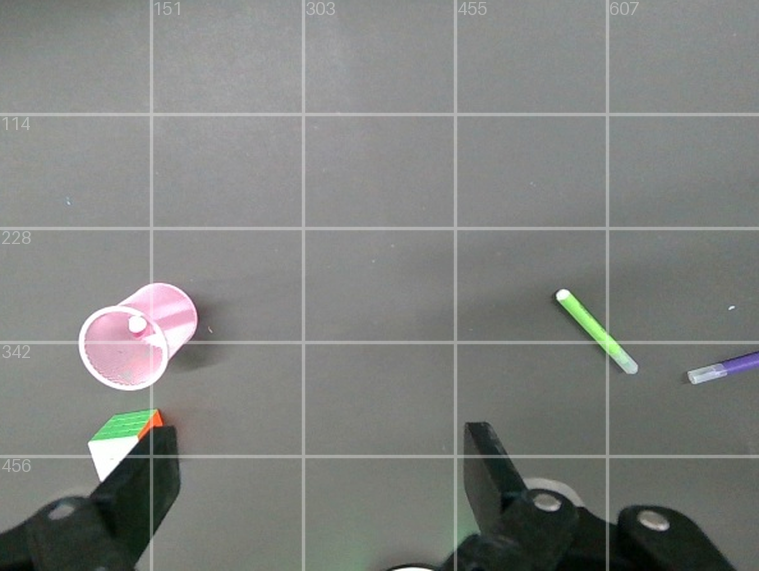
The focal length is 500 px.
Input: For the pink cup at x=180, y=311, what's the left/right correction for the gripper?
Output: About 184 mm left.
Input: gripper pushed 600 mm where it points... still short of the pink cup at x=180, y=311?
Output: no
